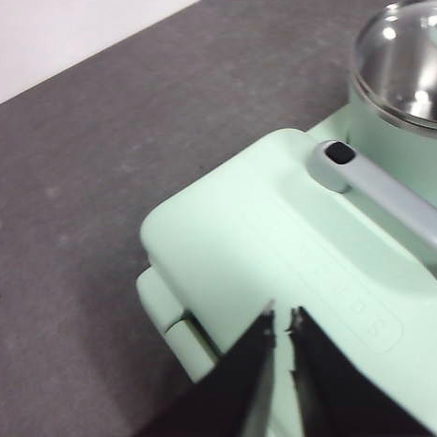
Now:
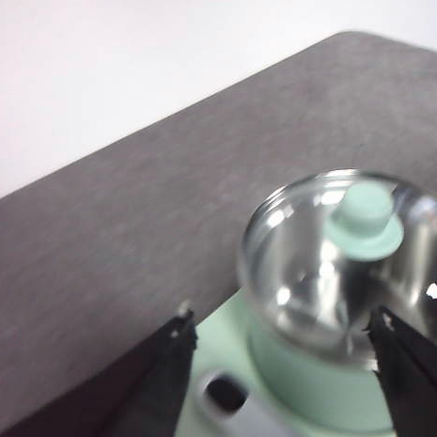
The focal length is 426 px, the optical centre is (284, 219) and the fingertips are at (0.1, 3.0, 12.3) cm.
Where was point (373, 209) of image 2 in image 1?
out of view
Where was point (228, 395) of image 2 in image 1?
[341, 153]
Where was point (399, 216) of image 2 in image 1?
out of view
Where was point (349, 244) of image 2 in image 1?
out of view
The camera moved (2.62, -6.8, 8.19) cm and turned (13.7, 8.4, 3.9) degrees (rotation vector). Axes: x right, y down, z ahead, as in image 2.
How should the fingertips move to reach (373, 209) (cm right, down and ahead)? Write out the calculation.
Match in image 1: out of view, so can't triangulate
Depth ≈ 24.7 cm
Right of the camera = (x - centre x) × depth / focal length = (373 - 284) × 24.7 / 426 = 5.2 cm
Down from the camera = (y - centre y) × depth / focal length = (209 - 219) × 24.7 / 426 = -0.6 cm
From the fingertips = (right, down, depth) - fingertips = (5.2, -0.6, 24.7) - (0.1, 3.0, 12.3) = (5.1, -3.6, 12.4) cm
Between the fingers? no
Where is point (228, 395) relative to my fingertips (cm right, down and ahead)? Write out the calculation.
Match in image 1: (341, 153)
Lens distortion: small
Without the rotation = (341, 153) rotated by (-13.7, -8.4, -3.9) degrees = (277, 254)
Shift in y = 254 - 395 = -141 px
Pixels from centre = 254 - 219 = 35 px
Depth = (focal length × move down - pixels from centre × move ahead) / shift = (426 × (-6.8) - 35 × 8.19) / (-141) = (-2896.8 - 286.65) / (-141) = -3183.45 / (-141) = 22.6 cm
Right of the camera = (x - centre x) × depth / focal length = (228 - 284) × 22.6 / 426 = -3.0 cm
Down from the camera = (y - centre y) × depth / focal length = (395 - 219) × 22.6 / 426 = 9.3 cm
From the fingertips = (right, down, depth) - fingertips = (-3.0, 9.3, 22.6) - (0.1, 3.0, 12.3) = (-3.1, 6.3, 10.3) cm
Between the fingers? no
